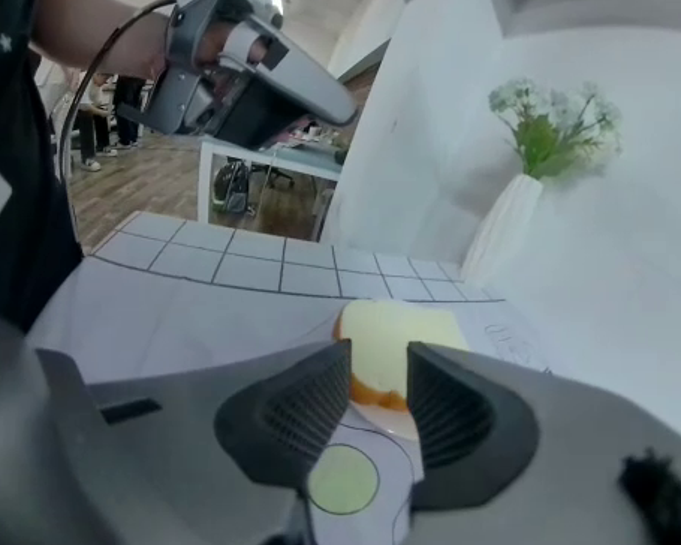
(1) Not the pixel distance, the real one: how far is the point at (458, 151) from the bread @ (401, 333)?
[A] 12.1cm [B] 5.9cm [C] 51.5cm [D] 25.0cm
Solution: [C]
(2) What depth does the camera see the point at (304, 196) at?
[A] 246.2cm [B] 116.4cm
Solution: [A]
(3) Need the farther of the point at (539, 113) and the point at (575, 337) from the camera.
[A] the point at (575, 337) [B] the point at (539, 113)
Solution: [A]
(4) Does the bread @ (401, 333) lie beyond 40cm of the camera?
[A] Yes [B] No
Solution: [B]
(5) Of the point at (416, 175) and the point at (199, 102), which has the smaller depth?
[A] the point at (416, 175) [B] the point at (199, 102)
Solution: [B]
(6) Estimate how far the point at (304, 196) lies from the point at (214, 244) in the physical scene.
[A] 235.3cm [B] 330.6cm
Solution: [A]
